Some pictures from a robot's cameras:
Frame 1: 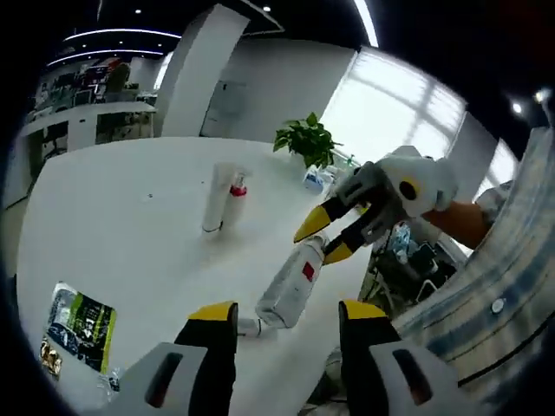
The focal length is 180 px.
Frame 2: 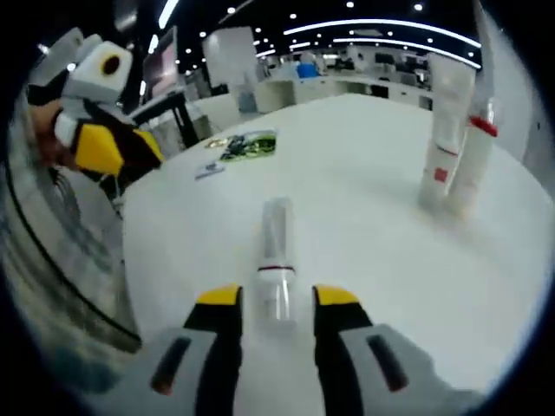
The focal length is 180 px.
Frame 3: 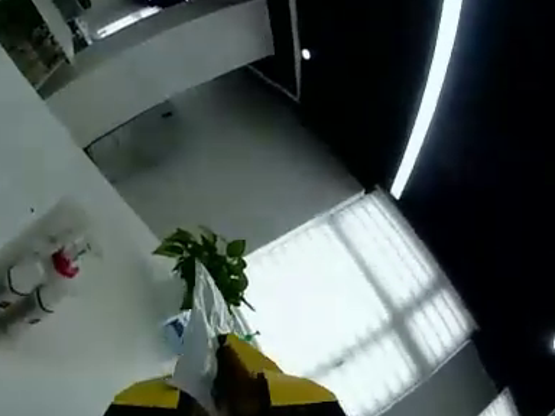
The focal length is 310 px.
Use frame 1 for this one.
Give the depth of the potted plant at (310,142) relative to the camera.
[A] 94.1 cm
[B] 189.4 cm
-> [A]
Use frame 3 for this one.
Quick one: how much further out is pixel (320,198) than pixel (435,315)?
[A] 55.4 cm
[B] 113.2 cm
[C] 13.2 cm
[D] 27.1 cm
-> [A]
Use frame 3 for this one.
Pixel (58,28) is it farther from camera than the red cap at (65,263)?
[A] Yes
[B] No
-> [A]
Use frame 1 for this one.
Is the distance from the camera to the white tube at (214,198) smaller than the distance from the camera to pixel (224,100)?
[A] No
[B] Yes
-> [B]
